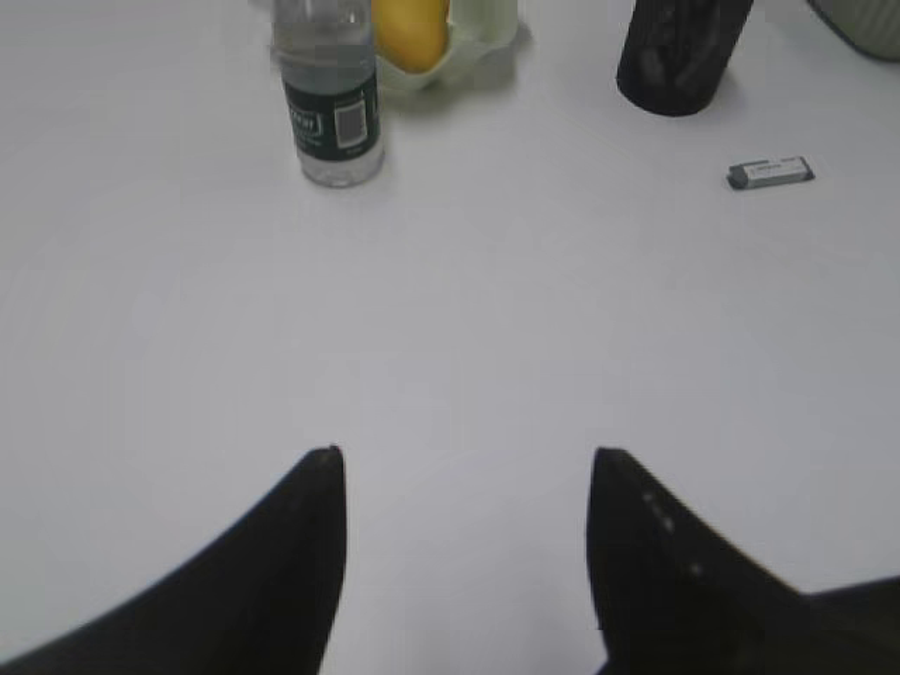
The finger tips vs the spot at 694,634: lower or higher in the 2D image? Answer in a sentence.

The finger tips are higher in the 2D image.

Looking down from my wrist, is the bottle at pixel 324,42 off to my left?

Yes

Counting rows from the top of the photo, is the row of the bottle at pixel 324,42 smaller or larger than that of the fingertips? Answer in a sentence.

The row number is smaller for the bottle at pixel 324,42.

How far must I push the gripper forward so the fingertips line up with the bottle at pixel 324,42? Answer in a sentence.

Moving straight along its axis, the tool tip reaches the level of the bottle at pixel 324,42 after 30.6 cm.

